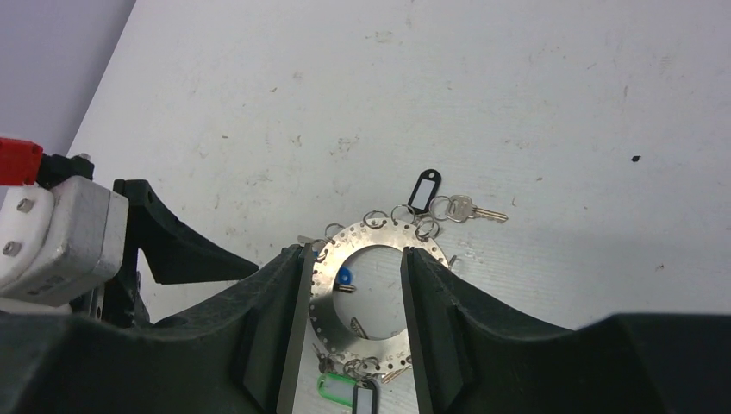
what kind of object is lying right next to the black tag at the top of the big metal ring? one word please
key
What's the length of the vector from the silver key near (470, 210) to the point at (694, 310)?
16.8 centimeters
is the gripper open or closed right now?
the gripper is open, with a gap between its two fingers.
What is the distance between the camera and the black-tagged key near (422, 192)?
36.0 centimeters
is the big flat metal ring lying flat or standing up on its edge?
lying flat
Is the silver key near (470, 210) farther from the camera than the point at (107, 242)?
Yes
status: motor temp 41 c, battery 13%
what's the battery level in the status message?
the battery is at 13%.
